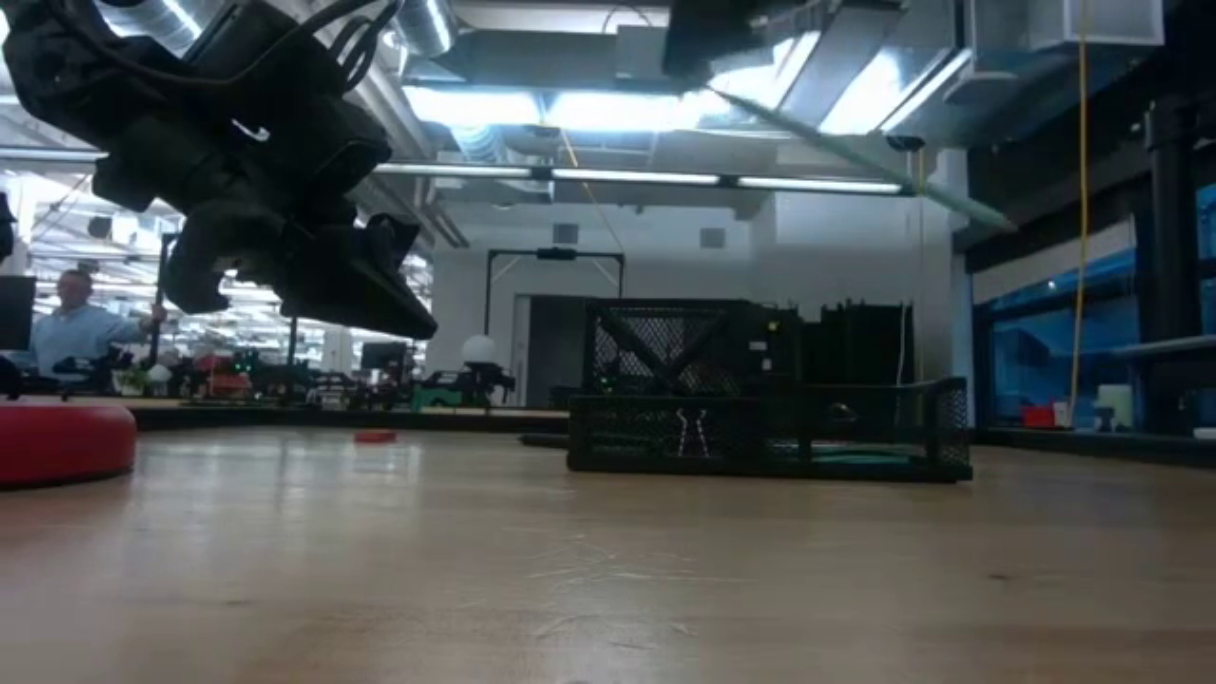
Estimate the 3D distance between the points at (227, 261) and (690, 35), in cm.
25.5
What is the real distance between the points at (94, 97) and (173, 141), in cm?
5.6
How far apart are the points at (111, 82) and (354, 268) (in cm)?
18.1
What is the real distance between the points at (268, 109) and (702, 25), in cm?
25.8
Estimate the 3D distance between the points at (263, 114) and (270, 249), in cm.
10.4
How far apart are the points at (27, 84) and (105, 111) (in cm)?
3.8
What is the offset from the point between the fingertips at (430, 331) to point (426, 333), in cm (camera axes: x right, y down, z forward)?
-0.1, 0.1, -0.4
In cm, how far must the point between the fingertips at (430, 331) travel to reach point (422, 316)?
1.0
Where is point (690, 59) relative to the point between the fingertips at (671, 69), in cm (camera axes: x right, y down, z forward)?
0.9, -0.2, -0.7
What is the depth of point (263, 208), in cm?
29.2
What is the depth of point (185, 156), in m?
0.35
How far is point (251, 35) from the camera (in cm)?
35.7
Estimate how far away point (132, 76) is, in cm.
36.7
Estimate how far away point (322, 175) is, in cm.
35.2
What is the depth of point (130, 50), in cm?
34.7
